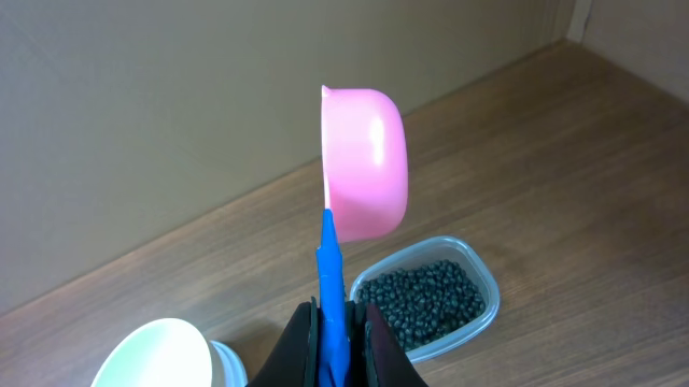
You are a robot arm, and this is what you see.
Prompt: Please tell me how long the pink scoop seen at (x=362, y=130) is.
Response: Approximately 0.062 meters.

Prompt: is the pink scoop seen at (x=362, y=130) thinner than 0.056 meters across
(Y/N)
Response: Y.

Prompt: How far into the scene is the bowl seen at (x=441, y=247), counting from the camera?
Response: Approximately 0.431 meters.

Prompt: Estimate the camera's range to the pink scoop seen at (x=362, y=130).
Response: Approximately 0.133 meters.

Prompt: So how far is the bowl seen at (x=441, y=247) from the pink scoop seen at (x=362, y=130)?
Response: Approximately 0.332 meters.

